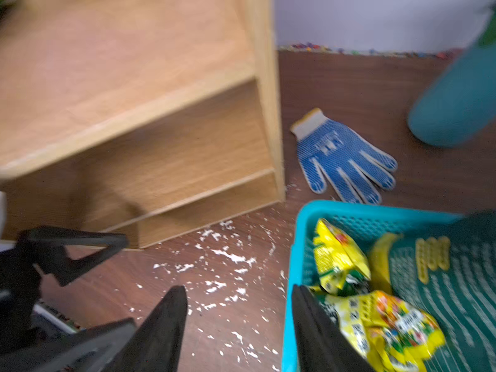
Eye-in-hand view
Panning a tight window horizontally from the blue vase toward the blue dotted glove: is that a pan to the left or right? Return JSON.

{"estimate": "left"}

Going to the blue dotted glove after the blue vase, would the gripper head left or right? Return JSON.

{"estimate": "left"}

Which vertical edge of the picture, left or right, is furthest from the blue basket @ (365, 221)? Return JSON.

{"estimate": "left"}

